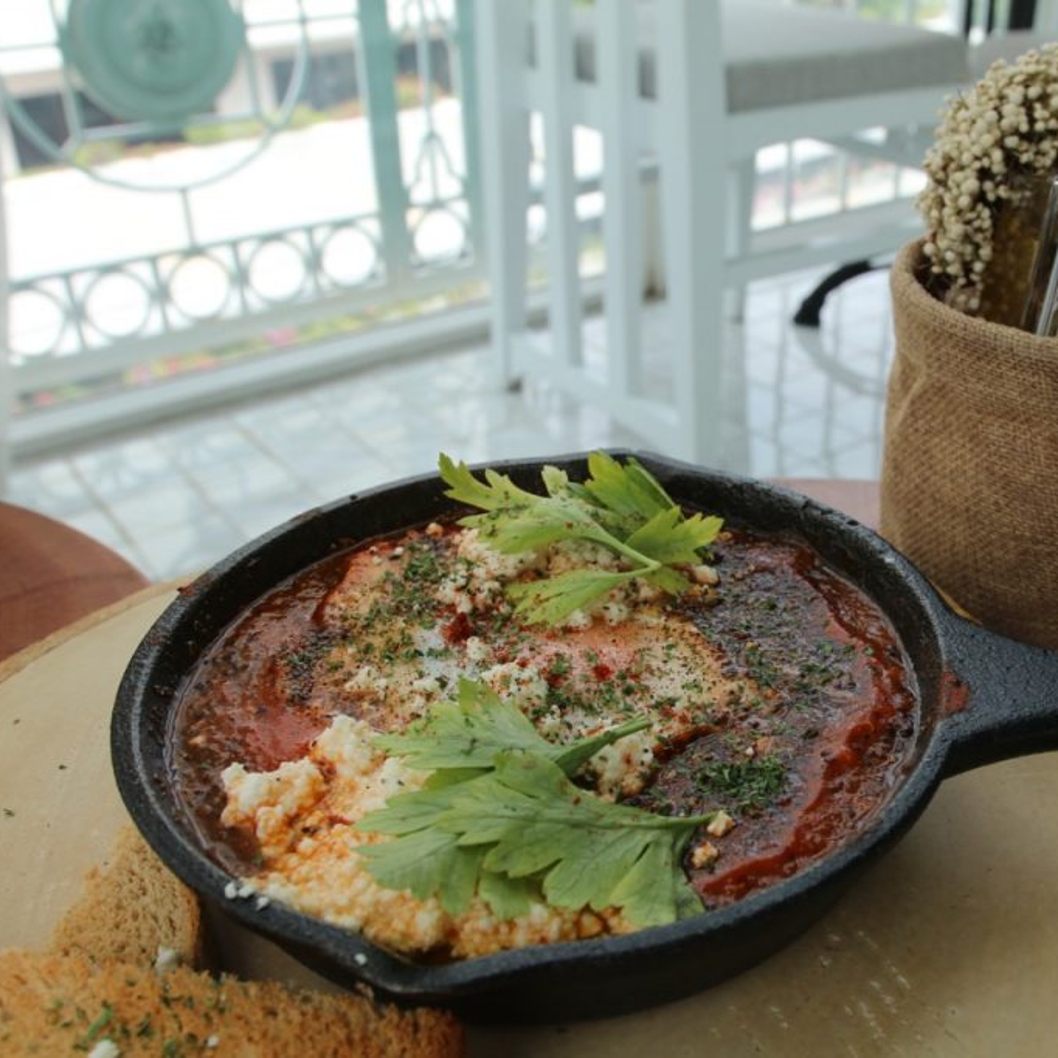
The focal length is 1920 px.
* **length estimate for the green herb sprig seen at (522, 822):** 7 cm.
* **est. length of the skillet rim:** 16 cm.
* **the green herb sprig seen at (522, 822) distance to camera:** 37 cm.
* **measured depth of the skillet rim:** 35 cm.
